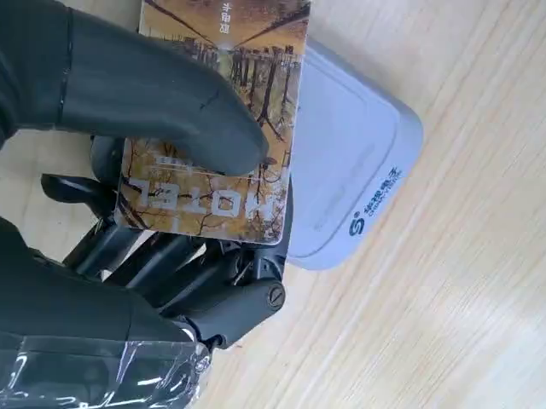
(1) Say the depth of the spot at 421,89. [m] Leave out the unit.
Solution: 0.18
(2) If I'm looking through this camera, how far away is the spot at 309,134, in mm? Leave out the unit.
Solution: 141
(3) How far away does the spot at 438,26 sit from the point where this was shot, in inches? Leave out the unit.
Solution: 7
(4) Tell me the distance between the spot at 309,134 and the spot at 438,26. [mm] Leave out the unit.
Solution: 82
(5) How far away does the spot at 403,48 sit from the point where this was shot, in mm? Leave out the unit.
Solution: 168
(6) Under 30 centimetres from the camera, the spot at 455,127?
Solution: yes
